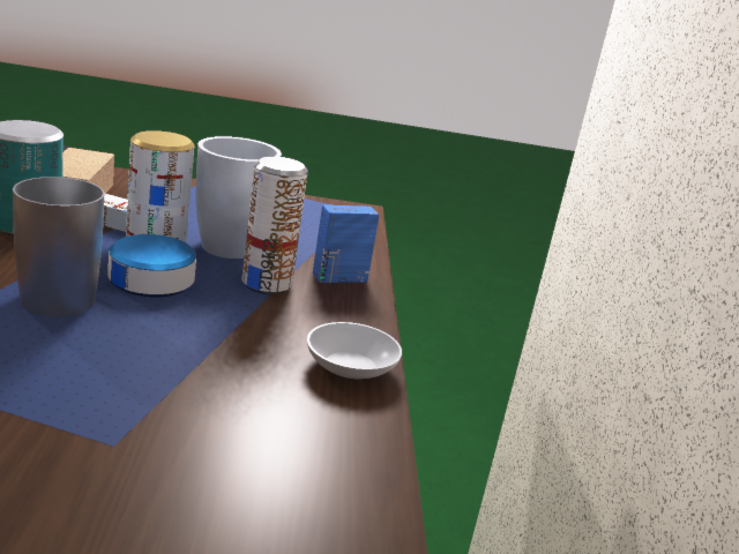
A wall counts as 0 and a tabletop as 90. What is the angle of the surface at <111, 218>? 0°
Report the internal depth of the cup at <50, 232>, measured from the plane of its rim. 102 mm
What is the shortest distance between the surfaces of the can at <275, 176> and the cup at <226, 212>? 30 mm
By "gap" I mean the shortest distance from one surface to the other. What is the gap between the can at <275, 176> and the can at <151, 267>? 49 mm
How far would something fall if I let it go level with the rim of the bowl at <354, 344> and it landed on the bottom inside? 21 mm
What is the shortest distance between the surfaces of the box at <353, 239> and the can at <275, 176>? 33 mm
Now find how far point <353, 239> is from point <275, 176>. 132 mm
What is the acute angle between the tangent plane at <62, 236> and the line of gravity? 1°
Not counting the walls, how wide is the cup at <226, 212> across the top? 81 mm
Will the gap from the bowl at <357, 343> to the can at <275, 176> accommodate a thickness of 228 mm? no
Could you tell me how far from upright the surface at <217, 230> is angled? 10°
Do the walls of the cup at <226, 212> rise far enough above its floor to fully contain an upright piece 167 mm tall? no
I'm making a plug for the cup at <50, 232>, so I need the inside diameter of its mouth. 72 mm
